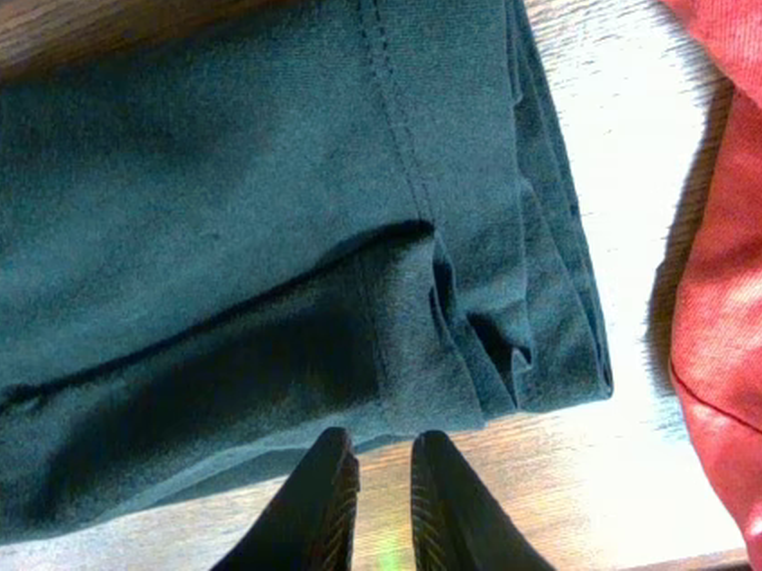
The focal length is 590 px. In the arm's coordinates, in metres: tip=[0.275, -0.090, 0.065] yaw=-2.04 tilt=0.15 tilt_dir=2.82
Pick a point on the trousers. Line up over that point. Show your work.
Trousers: at (172, 249)
Spot straight below the gripper: (378, 252)
Gap right in the image ≈ -0.051 m
Gap up in the image ≈ 0.000 m
Image right, in the arm's axes = (cos(yaw), sin(yaw)) = (cos(-2.04), sin(-2.04)) = (-0.452, -0.892)
Image up, in the arm's axes = (-sin(yaw), cos(yaw)) = (0.892, -0.452)
Move = gap right * image right + gap up * image up = -0.051 * (-0.452, -0.892) + 0.000 * (0.892, -0.452) = (0.023, 0.045) m
Target = tip + move = (0.275, -0.090) + (0.023, 0.045) = (0.298, -0.045) m
Length of the move = sqrt(0.023^2 + 0.045^2) = 0.051 m
Lined up before moving (within 0.02 m)? 0.051 >= 0.02, so no
